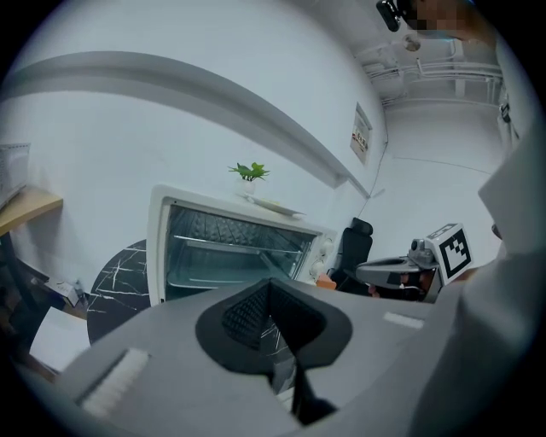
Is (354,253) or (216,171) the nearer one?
(216,171)

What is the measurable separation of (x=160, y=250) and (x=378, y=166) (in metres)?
2.219

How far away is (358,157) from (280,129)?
0.920 metres

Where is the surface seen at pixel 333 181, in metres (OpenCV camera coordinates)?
(0.623, -0.352, 1.179)

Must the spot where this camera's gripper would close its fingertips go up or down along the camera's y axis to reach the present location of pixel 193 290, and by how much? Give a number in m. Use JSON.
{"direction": "down", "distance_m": 0.090}

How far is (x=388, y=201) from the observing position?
4.287 feet

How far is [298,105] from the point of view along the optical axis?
1.948 ft

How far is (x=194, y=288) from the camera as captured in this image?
0.684ft

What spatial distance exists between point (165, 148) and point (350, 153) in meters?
1.320

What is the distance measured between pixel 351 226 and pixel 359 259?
0.416 m

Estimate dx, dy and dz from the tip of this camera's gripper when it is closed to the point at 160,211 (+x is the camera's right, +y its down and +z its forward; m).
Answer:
(-0.160, -0.061, 0.036)

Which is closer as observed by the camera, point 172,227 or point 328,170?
point 172,227

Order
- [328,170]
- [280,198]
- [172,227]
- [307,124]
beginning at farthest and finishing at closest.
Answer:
[328,170]
[280,198]
[307,124]
[172,227]

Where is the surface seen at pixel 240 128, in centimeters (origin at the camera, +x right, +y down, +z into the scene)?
(-17.3, -49.6, 63.0)

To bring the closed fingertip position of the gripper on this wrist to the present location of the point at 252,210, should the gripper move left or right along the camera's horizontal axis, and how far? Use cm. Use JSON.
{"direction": "left", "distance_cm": 3.8}

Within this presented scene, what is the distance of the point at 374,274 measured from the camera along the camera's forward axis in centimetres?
15.1

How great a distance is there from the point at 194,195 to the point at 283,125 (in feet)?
2.530

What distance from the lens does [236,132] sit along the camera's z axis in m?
0.629

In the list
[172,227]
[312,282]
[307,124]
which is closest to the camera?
[172,227]

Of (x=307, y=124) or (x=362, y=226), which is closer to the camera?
(x=307, y=124)

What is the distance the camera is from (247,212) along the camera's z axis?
208 millimetres

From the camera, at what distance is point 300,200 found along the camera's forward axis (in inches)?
39.64

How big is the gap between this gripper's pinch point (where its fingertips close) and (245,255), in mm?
366

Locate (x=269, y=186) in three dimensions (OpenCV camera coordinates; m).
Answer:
(-0.013, -0.198, 0.827)

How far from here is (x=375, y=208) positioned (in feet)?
4.669

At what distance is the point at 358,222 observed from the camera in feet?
4.539

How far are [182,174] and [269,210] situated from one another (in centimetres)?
57.8
